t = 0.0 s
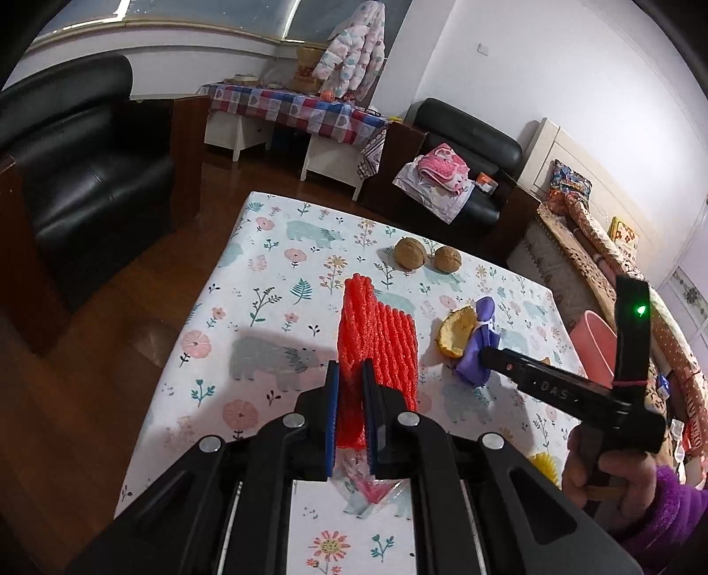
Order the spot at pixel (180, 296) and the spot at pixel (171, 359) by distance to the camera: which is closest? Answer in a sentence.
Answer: Checking the spot at pixel (180, 296) against the spot at pixel (171, 359), the one with less depth is the spot at pixel (171, 359).
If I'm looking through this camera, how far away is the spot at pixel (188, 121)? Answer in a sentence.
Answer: In this image, the depth of the spot at pixel (188, 121) is roughly 64.5 cm.
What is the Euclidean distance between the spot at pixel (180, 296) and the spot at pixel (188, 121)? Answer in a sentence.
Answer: The segment joining the spot at pixel (180, 296) and the spot at pixel (188, 121) has a length of 59.6 cm.
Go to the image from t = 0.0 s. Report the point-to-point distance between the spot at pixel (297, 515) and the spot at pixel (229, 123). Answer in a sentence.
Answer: The spot at pixel (297, 515) and the spot at pixel (229, 123) are 196.3 cm apart.
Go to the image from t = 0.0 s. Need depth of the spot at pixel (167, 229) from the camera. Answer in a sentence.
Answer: The camera is separated from the spot at pixel (167, 229) by 85.9 cm.
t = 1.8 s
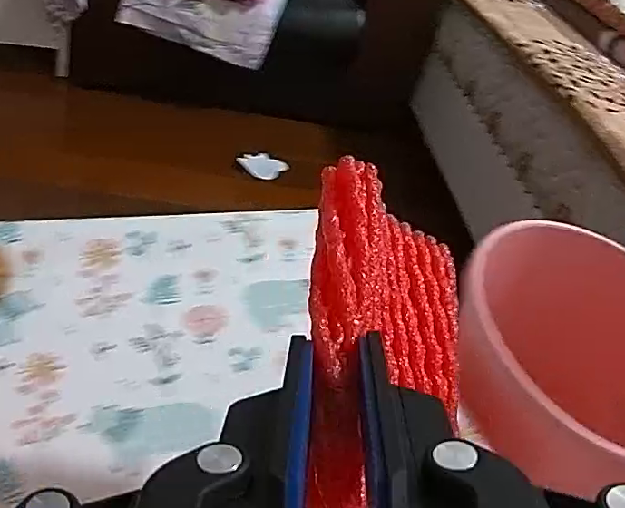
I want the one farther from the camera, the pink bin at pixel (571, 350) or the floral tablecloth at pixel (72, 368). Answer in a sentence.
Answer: Measured from the camera, the farther of the pink bin at pixel (571, 350) and the floral tablecloth at pixel (72, 368) is the pink bin.
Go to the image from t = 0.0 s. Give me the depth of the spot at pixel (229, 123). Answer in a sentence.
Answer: By my estimate, the spot at pixel (229, 123) is 138.6 cm from the camera.
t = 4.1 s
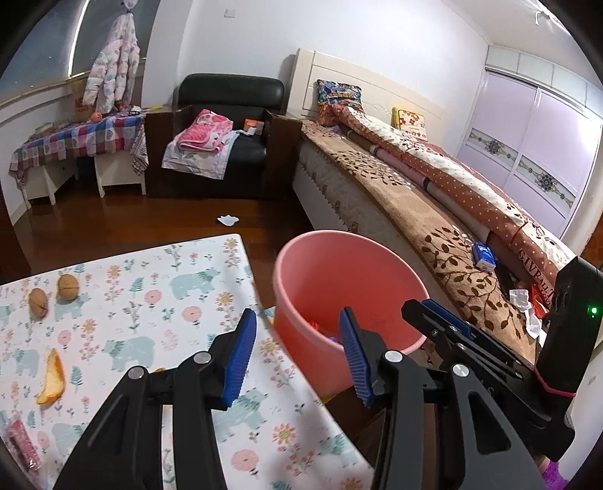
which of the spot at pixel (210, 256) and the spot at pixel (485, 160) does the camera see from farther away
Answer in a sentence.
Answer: As for the spot at pixel (210, 256) and the spot at pixel (485, 160), the farther away is the spot at pixel (485, 160).
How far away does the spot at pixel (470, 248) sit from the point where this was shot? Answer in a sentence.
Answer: The spot at pixel (470, 248) lies at roughly 49.0 cm from the camera.
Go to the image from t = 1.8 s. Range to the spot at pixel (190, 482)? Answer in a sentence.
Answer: The photo places the spot at pixel (190, 482) at a depth of 7.1 cm.
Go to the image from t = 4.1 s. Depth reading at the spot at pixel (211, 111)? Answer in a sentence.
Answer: The estimated depth of the spot at pixel (211, 111) from the camera is 124.5 cm.
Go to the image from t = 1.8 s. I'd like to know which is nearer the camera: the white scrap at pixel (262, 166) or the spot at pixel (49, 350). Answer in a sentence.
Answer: Of the white scrap at pixel (262, 166) and the spot at pixel (49, 350), nearest the camera position is the spot at pixel (49, 350).
